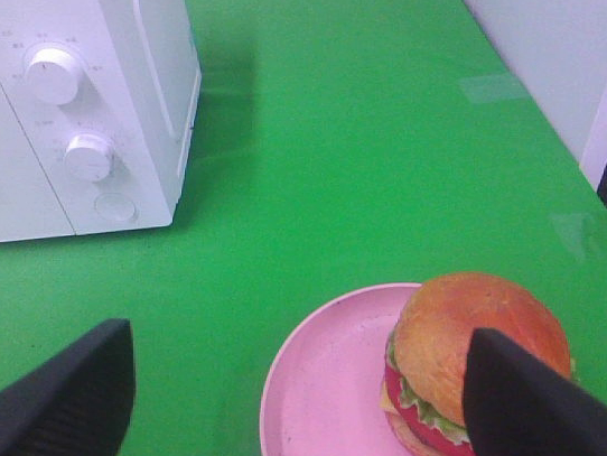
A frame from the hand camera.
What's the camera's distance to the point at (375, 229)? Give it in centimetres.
About 52.5 cm.
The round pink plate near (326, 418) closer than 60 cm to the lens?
yes
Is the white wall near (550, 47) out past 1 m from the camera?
no
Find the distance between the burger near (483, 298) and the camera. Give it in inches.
It's 13.1 in away.
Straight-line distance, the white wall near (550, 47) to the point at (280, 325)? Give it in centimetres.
Around 42.7 cm.
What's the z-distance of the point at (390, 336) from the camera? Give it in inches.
That's 14.5 in.
